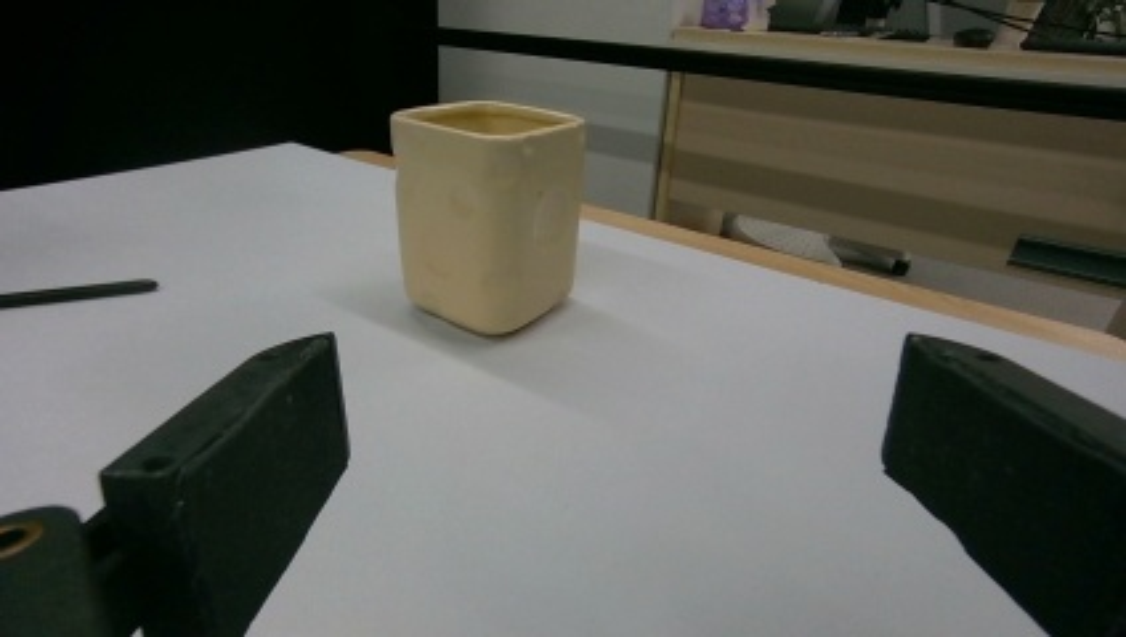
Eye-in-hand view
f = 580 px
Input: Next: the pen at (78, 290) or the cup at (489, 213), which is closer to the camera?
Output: The cup is closest.
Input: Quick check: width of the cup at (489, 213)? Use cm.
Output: I'd estimate 10 centimetres.
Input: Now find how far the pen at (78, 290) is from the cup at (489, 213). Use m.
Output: Straight line: 0.25 metres.
